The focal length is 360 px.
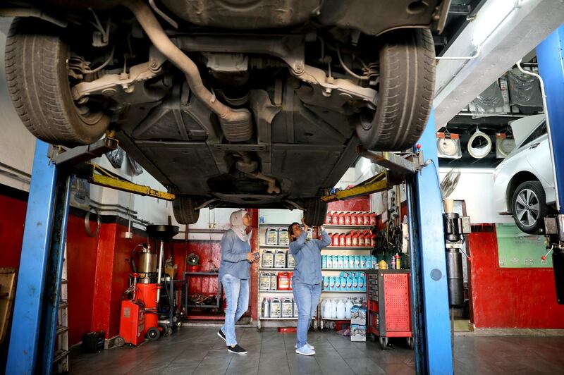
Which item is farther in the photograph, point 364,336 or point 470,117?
point 470,117

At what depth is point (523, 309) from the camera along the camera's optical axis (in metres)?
5.55

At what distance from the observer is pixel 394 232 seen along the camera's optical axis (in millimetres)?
5387

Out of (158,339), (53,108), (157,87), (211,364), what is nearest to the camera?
(53,108)

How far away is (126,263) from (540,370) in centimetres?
493

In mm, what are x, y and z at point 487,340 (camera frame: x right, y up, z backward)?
(2876, -2136, -5102)

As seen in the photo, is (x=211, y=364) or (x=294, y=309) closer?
(x=211, y=364)

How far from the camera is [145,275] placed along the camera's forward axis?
199 inches

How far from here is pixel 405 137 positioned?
65.7 inches

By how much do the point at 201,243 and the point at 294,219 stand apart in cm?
192

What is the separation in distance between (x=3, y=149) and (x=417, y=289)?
136 inches

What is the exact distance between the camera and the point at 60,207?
100 inches

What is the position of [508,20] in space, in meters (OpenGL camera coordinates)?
(1.59, 1.17, -2.55)

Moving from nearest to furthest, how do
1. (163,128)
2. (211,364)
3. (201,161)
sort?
(163,128)
(201,161)
(211,364)

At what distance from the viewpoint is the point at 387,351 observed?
4371mm

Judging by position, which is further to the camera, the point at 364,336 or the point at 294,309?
the point at 294,309

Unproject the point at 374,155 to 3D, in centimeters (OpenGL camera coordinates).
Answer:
(56, 20, -222)

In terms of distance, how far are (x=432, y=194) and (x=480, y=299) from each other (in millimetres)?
3949

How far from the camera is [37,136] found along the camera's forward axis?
1.65 m

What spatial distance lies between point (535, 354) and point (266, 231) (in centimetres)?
397

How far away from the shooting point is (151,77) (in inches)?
63.6

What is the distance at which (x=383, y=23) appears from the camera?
1.38 metres

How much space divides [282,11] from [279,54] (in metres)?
0.24
